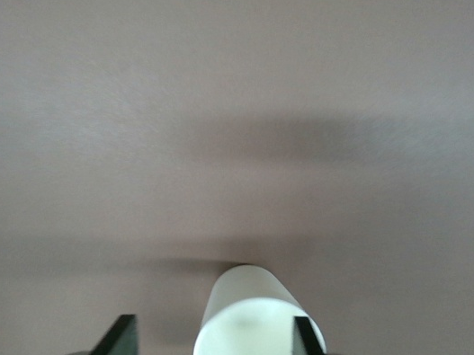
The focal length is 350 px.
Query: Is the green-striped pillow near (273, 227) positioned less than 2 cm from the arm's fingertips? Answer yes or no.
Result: Not in this picture
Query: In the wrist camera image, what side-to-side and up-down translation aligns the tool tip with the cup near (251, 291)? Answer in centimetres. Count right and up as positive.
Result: (2.0, 0.9)
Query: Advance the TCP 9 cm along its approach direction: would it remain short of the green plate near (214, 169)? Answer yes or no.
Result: Not in frame
